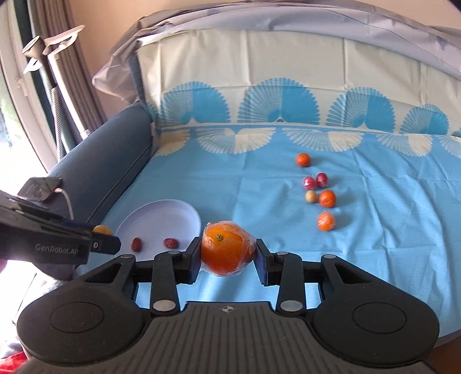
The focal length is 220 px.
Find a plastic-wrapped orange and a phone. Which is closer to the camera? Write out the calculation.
Plastic-wrapped orange: pixel (228, 247), depth: about 11.7 cm
Phone: pixel (45, 190), depth: about 36.8 cm
Depths: 11.7 < 36.8
Closer: plastic-wrapped orange
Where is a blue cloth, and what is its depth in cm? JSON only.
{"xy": [397, 212], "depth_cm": 36.5}
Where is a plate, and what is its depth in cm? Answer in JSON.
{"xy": [159, 220], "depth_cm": 46.8}
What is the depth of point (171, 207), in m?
0.48
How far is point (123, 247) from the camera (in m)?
0.41
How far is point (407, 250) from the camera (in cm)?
29.5
